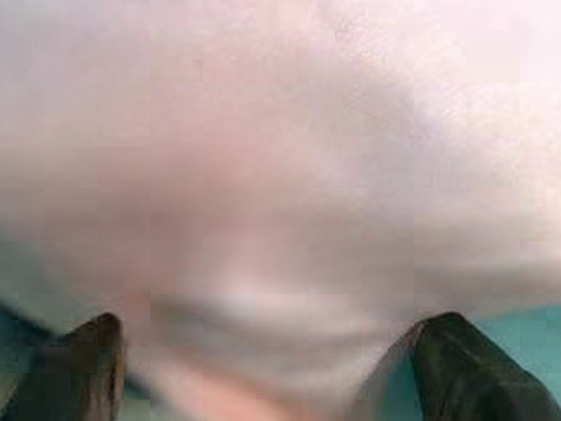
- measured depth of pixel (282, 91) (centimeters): 8
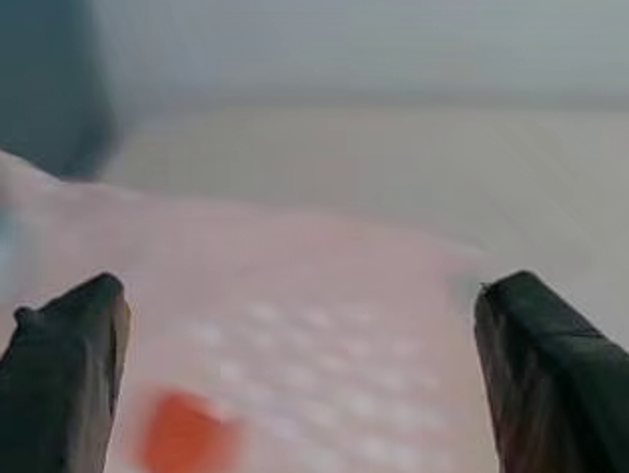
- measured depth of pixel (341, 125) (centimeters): 80
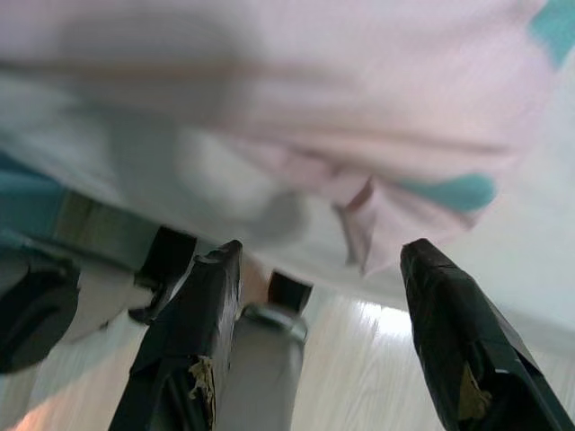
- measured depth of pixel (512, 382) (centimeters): 6
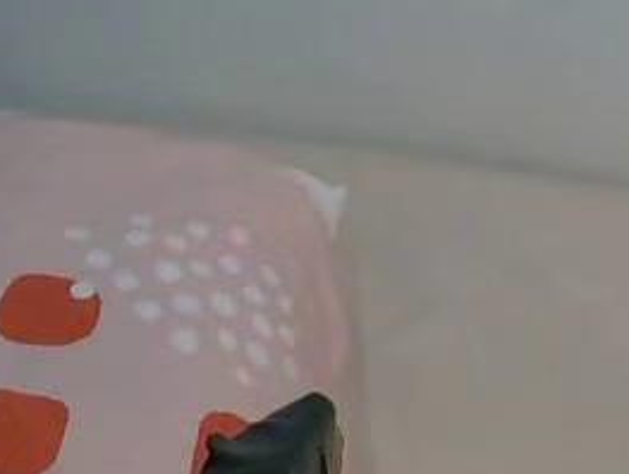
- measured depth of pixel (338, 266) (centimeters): 74
